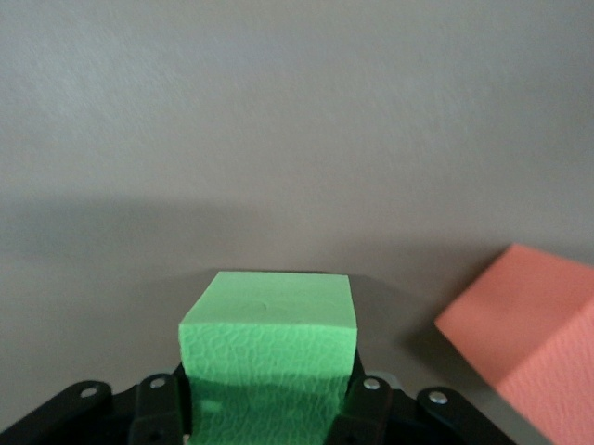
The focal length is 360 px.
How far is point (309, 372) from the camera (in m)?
0.113
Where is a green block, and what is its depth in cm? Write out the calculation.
Pixel: (269, 337)
Endpoints: (182, 358), (353, 358)
Apparent size = 353 - 182 = 171 px
Physical size: about 5.4 cm
Distance from the camera = focal length * physical size / apparent size = 360 * 5.4 / 171 = 11.4 cm
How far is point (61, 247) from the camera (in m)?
0.180
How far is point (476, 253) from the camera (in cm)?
18.3
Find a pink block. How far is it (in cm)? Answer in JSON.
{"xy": [521, 324], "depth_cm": 14.2}
